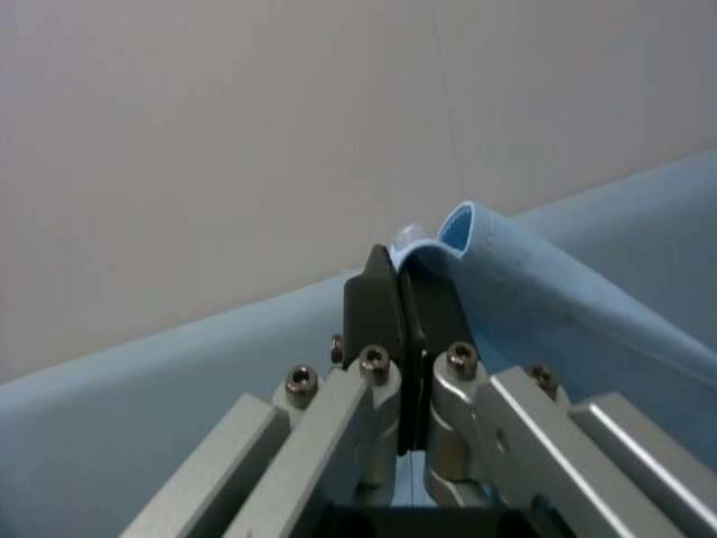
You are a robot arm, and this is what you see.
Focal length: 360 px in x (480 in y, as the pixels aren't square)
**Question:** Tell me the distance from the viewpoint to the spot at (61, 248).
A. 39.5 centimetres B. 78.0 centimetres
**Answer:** B.

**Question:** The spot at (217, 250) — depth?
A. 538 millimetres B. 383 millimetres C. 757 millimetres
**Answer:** C.

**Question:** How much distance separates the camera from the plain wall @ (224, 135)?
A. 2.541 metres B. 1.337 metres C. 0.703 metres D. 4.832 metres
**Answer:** C.

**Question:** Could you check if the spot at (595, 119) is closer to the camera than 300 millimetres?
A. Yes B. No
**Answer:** B.

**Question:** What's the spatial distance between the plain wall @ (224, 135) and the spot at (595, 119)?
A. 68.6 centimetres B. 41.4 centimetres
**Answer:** A.

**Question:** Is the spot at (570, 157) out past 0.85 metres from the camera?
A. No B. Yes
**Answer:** A.

